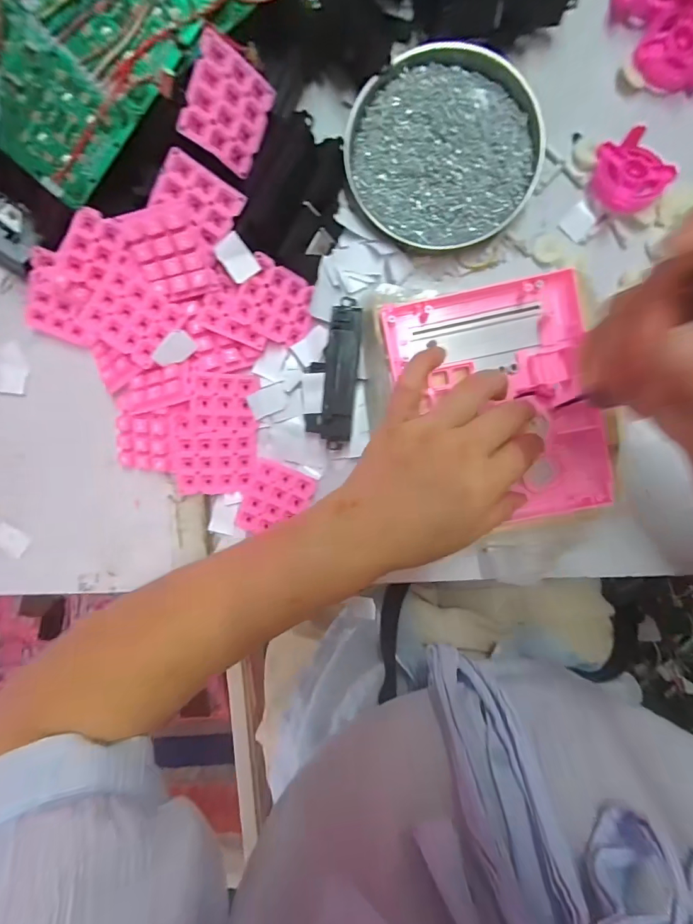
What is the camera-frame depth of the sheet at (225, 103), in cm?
27.6
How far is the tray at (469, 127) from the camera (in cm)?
30.9
